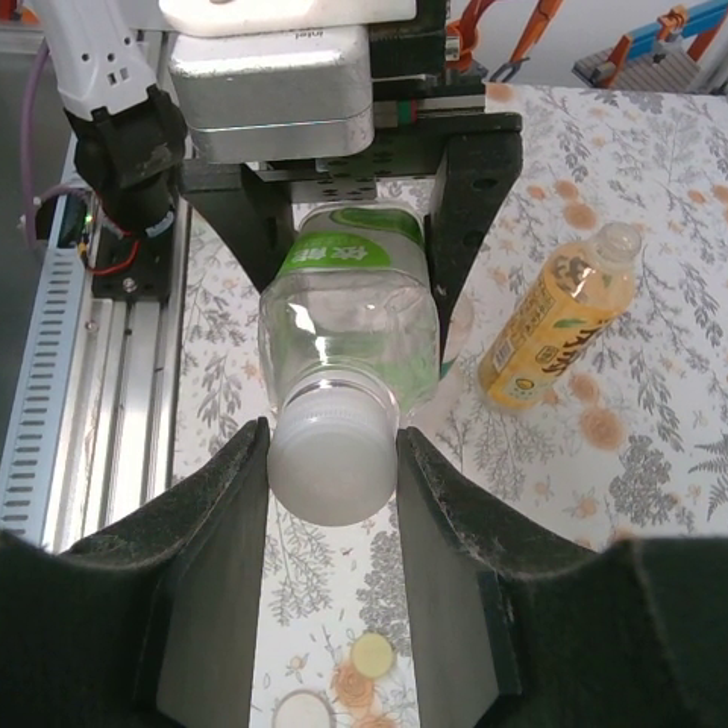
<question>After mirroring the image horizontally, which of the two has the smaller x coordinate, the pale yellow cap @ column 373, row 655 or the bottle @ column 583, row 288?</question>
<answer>the bottle</answer>
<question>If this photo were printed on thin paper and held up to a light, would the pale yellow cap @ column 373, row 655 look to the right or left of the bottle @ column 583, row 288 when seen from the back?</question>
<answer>right</answer>
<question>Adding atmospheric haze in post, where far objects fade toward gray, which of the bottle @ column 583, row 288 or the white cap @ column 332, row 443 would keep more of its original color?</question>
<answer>the white cap</answer>
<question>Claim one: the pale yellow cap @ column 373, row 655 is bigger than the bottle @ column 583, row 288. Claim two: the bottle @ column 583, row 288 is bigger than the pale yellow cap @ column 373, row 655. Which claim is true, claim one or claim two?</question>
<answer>claim two</answer>
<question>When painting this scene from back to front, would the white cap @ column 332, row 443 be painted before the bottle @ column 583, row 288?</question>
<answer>no</answer>
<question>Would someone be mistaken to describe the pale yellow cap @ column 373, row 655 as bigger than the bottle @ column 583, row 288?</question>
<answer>yes</answer>
